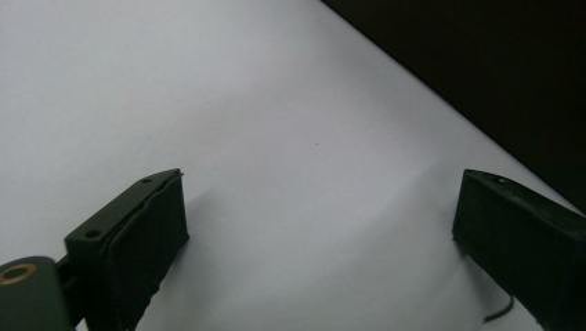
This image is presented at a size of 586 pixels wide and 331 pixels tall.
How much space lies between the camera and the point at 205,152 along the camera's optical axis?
4.35 inches

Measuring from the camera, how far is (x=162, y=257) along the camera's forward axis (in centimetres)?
7.5

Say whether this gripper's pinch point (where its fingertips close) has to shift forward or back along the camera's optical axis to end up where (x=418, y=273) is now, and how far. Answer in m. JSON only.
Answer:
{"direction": "back", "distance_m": 0.021}

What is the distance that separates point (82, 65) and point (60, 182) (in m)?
0.055

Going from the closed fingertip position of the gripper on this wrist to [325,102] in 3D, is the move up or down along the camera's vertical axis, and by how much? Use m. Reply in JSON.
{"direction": "up", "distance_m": 0.032}

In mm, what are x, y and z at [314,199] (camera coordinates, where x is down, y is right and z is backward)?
(11, 7, -103)

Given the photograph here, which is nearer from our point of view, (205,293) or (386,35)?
(205,293)

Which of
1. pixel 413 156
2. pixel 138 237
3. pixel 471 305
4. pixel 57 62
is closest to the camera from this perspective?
pixel 138 237

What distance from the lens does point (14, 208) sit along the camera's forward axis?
0.337 feet

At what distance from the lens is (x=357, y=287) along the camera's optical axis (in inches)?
3.58

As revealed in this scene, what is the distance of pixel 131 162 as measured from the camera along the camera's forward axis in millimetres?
109

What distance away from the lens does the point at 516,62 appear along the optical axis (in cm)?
8.7

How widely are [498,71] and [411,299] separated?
0.247 ft

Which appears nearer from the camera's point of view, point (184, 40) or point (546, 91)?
point (546, 91)

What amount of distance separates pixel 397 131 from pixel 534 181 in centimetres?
4.9

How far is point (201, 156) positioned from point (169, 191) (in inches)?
1.29

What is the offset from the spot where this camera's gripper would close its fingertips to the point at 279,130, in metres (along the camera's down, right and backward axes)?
(-0.021, -0.015, 0.000)

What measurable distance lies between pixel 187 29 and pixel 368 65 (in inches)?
3.28

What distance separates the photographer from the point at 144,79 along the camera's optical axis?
0.125 metres

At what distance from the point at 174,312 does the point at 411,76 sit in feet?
0.397

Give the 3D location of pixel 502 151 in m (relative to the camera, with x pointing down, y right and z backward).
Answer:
(-0.005, 0.076, -0.108)

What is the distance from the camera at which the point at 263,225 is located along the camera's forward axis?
0.099 metres

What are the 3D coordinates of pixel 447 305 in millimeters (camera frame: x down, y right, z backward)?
(42, 46, -88)

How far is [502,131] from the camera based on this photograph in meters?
0.103

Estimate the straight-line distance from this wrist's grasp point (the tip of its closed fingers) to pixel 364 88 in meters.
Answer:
0.044

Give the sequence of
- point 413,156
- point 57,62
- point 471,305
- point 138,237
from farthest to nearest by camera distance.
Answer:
1. point 57,62
2. point 413,156
3. point 471,305
4. point 138,237

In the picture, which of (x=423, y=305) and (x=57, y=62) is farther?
(x=57, y=62)
